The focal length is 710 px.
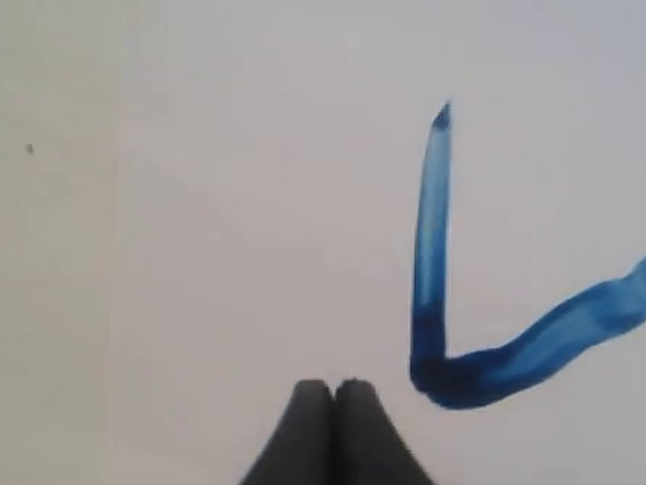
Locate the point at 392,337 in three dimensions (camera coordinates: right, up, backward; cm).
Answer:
(2.2, -3.1, -22.7)

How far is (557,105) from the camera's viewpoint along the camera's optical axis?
0.27m

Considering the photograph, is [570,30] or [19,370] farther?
[570,30]

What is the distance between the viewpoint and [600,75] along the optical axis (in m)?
0.28

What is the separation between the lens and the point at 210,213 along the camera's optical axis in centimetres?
23.6

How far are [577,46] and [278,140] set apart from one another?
0.13 m

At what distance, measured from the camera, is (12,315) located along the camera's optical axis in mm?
216

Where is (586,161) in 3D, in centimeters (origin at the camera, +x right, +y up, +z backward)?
(9.6, 2.9, -26.1)

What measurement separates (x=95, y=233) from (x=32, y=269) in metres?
0.02

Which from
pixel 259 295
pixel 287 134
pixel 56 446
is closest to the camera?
pixel 56 446

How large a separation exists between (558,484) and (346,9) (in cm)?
18.3

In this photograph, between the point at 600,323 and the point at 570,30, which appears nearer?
the point at 600,323

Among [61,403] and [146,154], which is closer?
[61,403]

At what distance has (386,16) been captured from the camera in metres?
0.27

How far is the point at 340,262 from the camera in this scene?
235mm

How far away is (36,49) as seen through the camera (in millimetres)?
249

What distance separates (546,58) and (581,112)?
0.03m

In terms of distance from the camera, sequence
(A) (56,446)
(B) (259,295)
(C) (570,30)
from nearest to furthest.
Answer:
1. (A) (56,446)
2. (B) (259,295)
3. (C) (570,30)

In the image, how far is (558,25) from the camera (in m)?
0.28

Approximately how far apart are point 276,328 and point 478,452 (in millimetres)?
73

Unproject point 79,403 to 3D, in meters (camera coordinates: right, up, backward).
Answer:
(-0.071, -0.047, -0.209)

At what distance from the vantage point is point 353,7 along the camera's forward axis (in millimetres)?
273

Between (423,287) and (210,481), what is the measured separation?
0.09 m
